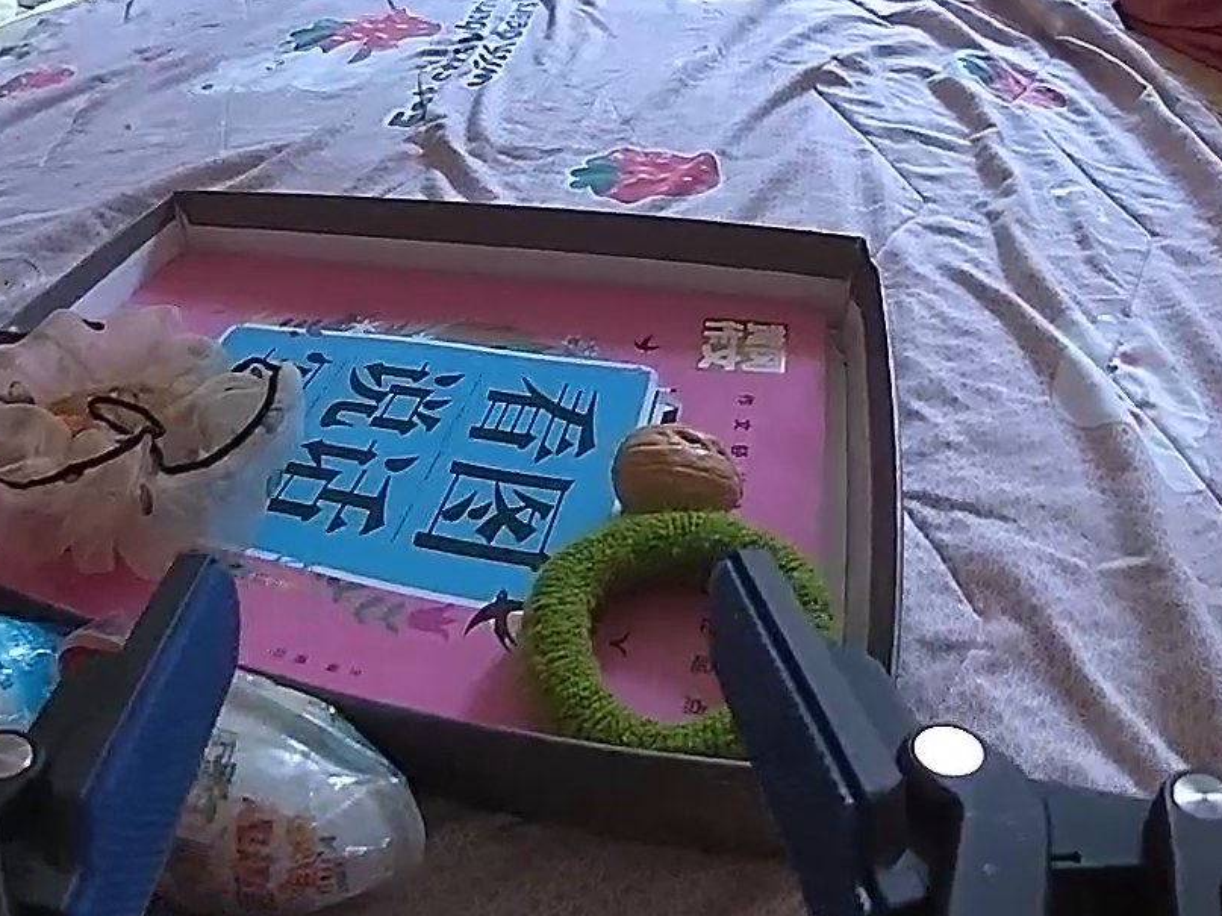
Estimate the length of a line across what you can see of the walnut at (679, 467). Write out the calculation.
Real size ≈ 3.3 cm
Endpoints: (612, 470), (736, 466)
Apparent size = √((736 − 612)² + (470 − 466)²) = 124 px
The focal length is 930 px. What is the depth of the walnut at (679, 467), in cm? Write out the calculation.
Depth = focal length × real size / apparent size = 930 × 3.3 / 124 = 24.8 cm
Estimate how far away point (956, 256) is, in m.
0.368
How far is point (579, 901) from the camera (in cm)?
16.5
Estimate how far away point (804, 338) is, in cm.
32.0
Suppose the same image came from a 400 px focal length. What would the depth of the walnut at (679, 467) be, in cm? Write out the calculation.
Depth = focal length × real size / apparent size = 400 × 3.3 / 124 = 10.6 cm
